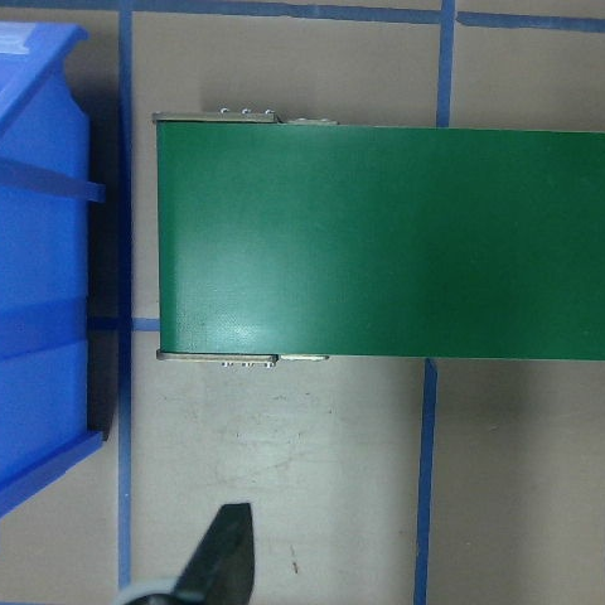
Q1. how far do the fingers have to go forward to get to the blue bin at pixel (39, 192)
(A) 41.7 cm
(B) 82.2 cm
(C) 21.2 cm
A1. C

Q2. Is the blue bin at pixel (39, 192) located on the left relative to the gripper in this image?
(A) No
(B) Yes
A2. B

